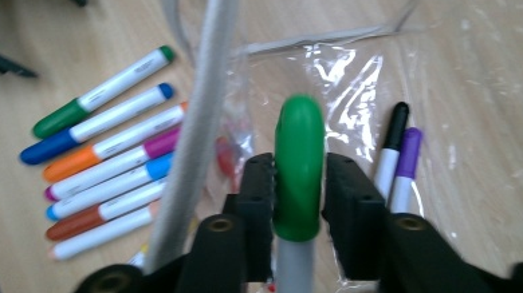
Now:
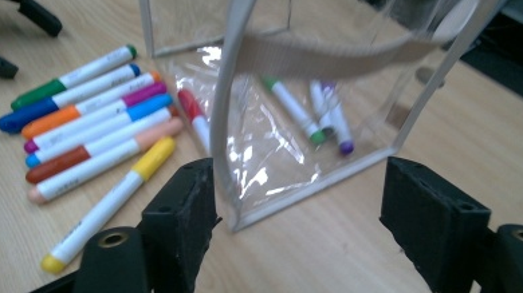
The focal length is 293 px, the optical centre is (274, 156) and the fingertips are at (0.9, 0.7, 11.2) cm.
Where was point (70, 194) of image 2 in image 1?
[87, 254]
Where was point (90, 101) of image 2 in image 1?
[111, 140]
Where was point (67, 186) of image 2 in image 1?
[83, 250]
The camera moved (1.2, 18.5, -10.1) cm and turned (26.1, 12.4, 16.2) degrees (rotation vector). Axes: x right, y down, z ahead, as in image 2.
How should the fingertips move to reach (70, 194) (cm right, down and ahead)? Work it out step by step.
Match in image 1: (87, 254)
Lens distortion: small
With the camera's turn undone = (87, 254) rotated by (-26.1, -12.4, -16.2) degrees = (-52, 611)
Shift in y = 611 - 194 = 417 px
Pixels from centre = 611 - 156 = 455 px
Depth = (focal length * move down - pixels from centre * move ahead) / shift = (293 * 18.5 - 455 * (-10.1)) / 417 = (5420.5 - (-4595.5)) / 417 = 10016 / 417 = 24.0 cm
Right of the camera ~ -16.9 cm
Down from the camera ~ 3.2 cm
Offset = (right, down, depth) - fingertips = (-16.9, 3.2, 24.0) - (0.9, 0.7, 11.2) = (-17.8, 2.5, 12.8) cm
Would the fingertips close on that exact spot? no
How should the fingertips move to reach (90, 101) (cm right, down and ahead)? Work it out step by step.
Match in image 1: (111, 140)
Lens distortion: small
With the camera's turn undone = (111, 140) rotated by (-26.1, -12.4, -16.2) degrees = (8, 365)
Shift in y = 365 - 101 = 264 px
Pixels from centre = 365 - 156 = 209 px
Depth = (focal length * move down - pixels from centre * move ahead) / shift = (293 * 18.5 - 209 * (-10.1)) / 264 = (5420.5 - (-2110.9)) / 264 = 7531.4 / 264 = 28.5 cm
Right of the camera ~ -18.1 cm
Down from the camera ~ -5.5 cm
Offset = (right, down, depth) - fingertips = (-18.1, -5.5, 28.5) - (0.9, 0.7, 11.2) = (-19.0, -6.2, 17.3) cm
Would the fingertips close on that exact spot? no
